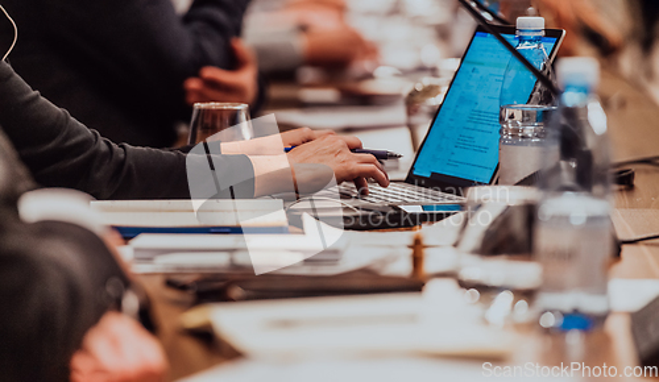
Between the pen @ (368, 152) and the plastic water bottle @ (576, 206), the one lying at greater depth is the pen.
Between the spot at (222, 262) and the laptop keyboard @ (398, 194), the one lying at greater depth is the laptop keyboard @ (398, 194).
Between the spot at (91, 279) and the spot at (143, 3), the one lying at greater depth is the spot at (143, 3).
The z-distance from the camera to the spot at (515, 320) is 776mm.
